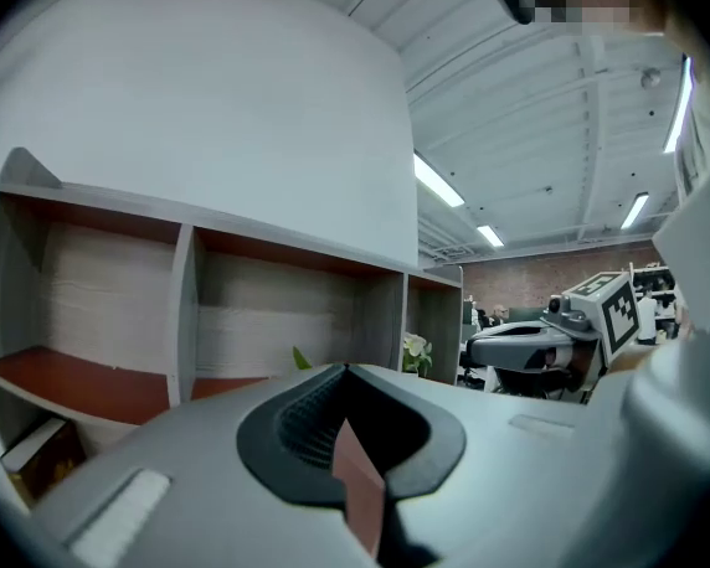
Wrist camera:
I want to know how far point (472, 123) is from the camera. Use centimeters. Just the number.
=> 128.3
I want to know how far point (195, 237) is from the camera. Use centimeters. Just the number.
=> 15.1
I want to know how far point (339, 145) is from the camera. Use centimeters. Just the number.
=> 40.3
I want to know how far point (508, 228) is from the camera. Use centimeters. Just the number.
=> 329.4
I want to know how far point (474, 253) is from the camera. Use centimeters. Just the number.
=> 467.9
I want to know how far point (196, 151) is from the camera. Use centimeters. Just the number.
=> 21.7
